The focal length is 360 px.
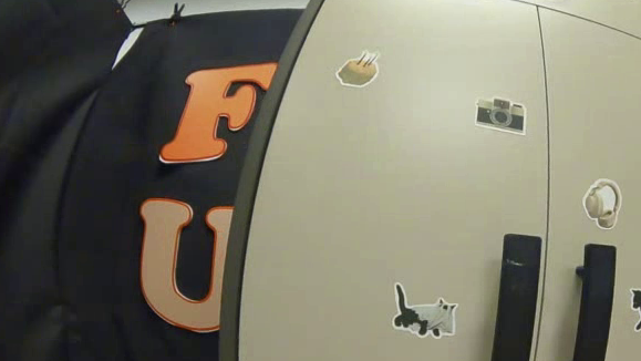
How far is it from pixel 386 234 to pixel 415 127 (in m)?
0.11

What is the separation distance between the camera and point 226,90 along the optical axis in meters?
0.86

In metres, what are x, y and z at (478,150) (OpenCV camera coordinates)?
(0.139, -0.034, 0.293)

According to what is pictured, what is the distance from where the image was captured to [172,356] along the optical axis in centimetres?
72.0

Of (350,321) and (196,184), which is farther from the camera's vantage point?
(196,184)

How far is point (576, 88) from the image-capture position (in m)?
0.29

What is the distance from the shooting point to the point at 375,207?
29.4 cm

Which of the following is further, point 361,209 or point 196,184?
point 196,184

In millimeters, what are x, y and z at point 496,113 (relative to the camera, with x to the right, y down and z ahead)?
(160, -77, 300)

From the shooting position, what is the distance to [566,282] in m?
0.24

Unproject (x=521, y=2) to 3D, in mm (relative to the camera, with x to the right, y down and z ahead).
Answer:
(221, -266, 340)

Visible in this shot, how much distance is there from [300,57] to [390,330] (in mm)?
308

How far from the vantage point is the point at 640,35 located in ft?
0.98

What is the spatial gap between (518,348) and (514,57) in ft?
1.06

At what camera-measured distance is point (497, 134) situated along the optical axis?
294mm

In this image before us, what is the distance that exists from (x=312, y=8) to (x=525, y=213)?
34.2cm

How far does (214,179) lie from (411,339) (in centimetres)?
64.7

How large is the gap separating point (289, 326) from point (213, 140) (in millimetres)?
646

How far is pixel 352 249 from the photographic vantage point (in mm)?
288

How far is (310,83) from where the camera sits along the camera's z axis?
33.9 cm

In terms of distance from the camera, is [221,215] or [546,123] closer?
[546,123]
